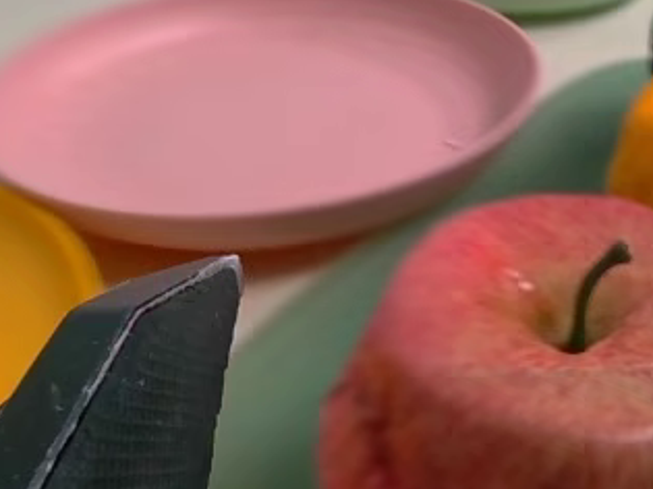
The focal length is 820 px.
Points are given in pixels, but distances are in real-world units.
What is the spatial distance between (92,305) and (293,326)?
14.2cm

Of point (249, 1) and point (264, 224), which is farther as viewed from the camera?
point (249, 1)

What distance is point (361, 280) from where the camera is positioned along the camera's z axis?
233mm

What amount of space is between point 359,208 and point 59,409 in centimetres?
16.6

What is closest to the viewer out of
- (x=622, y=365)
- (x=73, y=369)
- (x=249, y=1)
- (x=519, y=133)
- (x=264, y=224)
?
(x=73, y=369)

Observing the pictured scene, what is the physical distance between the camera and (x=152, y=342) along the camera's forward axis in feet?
0.262

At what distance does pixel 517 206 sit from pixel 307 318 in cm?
10.1

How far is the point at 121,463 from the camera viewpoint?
0.072 m

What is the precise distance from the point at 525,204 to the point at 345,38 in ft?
0.794

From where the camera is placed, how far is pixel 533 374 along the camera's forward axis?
100mm

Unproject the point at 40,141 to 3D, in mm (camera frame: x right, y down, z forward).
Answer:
(-99, -36, 303)

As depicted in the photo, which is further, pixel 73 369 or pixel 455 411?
pixel 455 411

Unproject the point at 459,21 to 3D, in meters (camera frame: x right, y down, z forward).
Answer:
(0.055, -0.093, 0.335)

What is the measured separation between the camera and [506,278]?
11.9 cm

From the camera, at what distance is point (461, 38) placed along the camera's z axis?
0.332m

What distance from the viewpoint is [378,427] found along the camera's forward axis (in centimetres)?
11.0

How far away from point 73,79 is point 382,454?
10.69 inches

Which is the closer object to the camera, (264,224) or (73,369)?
(73,369)

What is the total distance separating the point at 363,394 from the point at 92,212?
139 millimetres

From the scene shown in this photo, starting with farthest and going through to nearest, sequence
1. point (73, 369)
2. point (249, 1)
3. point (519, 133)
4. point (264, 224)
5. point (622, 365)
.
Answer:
point (249, 1) → point (519, 133) → point (264, 224) → point (622, 365) → point (73, 369)

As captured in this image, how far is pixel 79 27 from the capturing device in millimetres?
342

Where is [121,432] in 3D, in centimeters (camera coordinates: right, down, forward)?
(-1.7, 1.6, 7.2)

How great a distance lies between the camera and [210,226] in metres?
0.225
